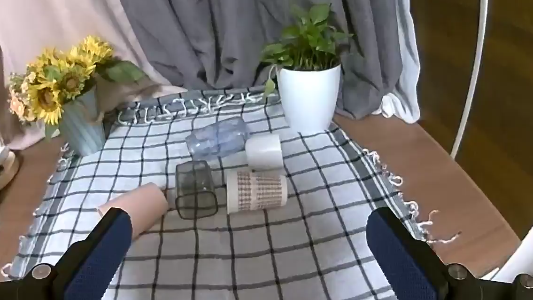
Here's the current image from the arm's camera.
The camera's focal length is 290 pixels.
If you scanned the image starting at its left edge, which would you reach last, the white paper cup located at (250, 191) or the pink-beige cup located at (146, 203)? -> The white paper cup
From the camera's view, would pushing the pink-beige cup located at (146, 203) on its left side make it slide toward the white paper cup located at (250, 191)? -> Yes
